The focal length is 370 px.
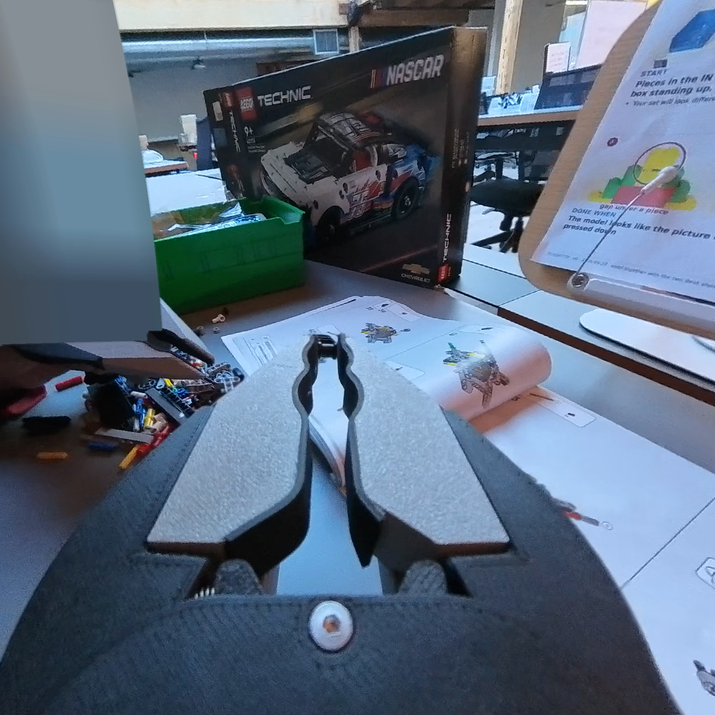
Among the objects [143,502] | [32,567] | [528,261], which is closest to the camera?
[143,502]

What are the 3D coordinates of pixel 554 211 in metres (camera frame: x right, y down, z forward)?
(0.174, -0.130, 0.354)

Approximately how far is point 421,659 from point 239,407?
0.217 ft

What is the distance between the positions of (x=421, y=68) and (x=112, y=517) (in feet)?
1.595

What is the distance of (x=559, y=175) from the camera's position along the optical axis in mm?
356

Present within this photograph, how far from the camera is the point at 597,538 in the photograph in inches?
7.97

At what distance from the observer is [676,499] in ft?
0.729

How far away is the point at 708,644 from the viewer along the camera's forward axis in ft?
0.532

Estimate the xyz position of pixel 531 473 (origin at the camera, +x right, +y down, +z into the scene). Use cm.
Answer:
(10.8, 7.4, 23.9)

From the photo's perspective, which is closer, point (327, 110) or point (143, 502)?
point (143, 502)

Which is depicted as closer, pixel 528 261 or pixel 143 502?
pixel 143 502

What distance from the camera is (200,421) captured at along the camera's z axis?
0.285 feet

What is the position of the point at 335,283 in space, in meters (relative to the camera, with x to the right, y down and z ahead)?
(-0.038, -0.109, 0.556)

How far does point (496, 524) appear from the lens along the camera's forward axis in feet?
0.225

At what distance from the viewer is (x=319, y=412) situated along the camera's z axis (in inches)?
10.43

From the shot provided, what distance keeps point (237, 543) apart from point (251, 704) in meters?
0.024

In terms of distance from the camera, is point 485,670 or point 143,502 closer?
point 485,670

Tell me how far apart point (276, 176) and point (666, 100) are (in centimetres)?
49.3

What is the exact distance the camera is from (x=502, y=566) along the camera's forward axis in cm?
6.2

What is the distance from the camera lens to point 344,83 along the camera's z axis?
18.40 inches

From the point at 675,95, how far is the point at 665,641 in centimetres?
35.9

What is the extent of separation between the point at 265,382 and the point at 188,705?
0.238ft

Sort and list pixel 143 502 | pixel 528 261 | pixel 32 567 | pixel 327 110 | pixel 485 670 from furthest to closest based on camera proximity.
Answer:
pixel 327 110 > pixel 528 261 > pixel 32 567 > pixel 143 502 > pixel 485 670
